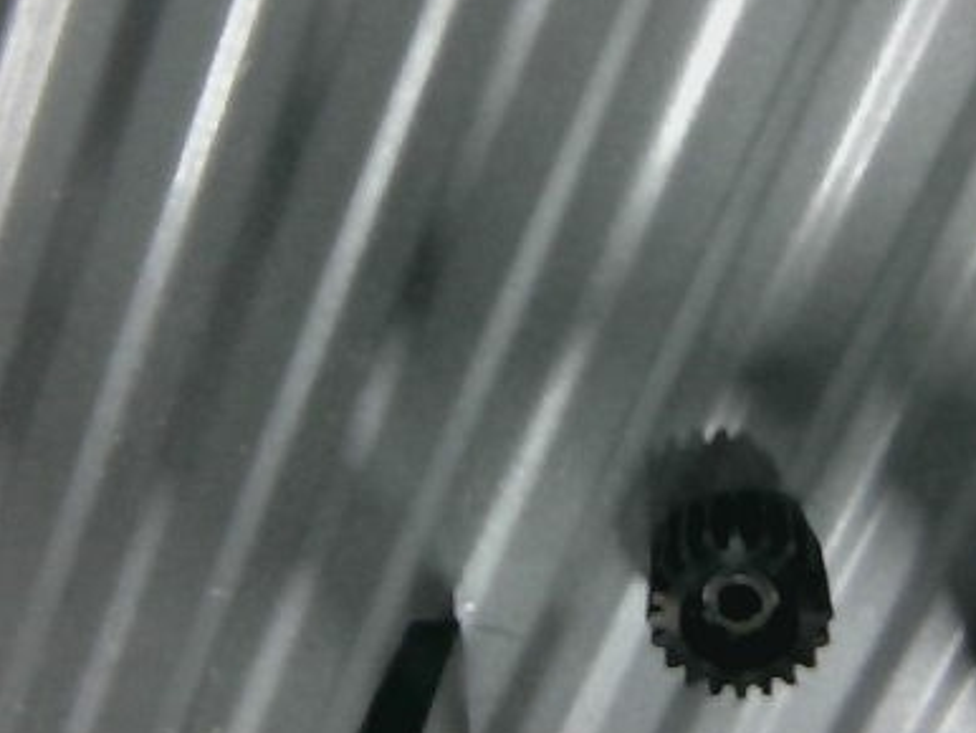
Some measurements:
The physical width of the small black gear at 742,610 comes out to 0.020 m.
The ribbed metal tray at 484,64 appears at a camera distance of 0.131 m.
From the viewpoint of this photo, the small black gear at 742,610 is 0.135 m away.
